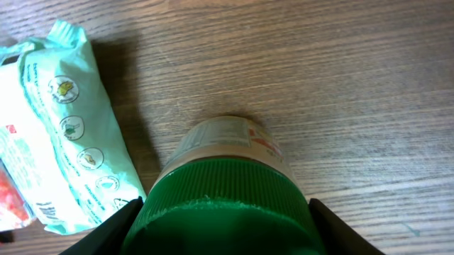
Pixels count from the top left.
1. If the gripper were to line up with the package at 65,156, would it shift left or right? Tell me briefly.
Left, judging by the image.
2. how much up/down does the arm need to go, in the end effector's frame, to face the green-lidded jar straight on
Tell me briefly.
Roughly 31 mm up.
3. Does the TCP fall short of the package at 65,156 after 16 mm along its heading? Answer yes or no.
yes
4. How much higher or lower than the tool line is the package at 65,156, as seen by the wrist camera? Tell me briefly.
Looks like 9 mm up.
